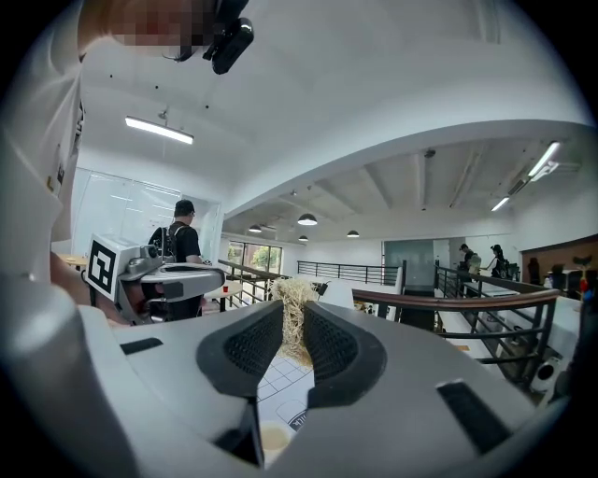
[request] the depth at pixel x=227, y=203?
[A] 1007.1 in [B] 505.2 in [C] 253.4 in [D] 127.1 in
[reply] D
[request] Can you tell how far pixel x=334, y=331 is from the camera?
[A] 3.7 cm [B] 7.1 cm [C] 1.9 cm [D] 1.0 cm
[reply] B
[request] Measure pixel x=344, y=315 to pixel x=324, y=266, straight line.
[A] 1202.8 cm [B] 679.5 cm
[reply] B
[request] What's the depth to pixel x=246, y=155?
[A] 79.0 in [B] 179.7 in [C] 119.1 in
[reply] C
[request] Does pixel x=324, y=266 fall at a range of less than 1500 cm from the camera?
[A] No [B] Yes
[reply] B
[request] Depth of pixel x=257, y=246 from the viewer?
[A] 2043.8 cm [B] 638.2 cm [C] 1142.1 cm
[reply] B
